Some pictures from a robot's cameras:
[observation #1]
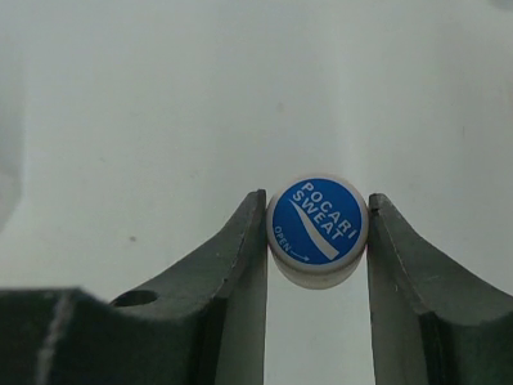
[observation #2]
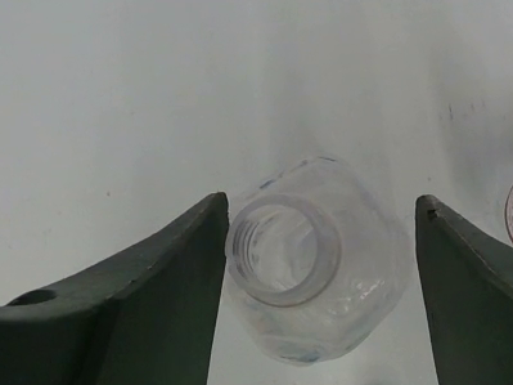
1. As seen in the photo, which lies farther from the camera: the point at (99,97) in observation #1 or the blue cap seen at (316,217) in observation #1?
The point at (99,97) in observation #1
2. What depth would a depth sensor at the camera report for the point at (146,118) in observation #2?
35.6 centimetres
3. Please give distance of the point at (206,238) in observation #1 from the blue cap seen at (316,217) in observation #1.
21.2 centimetres
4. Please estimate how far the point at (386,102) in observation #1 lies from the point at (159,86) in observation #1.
16.1 centimetres
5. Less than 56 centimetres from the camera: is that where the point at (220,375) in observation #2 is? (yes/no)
Yes
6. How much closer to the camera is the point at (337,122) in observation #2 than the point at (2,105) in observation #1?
7.7 centimetres
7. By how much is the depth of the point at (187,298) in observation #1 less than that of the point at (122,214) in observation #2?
26.9 centimetres
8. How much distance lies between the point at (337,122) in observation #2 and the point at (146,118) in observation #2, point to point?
13.1 centimetres
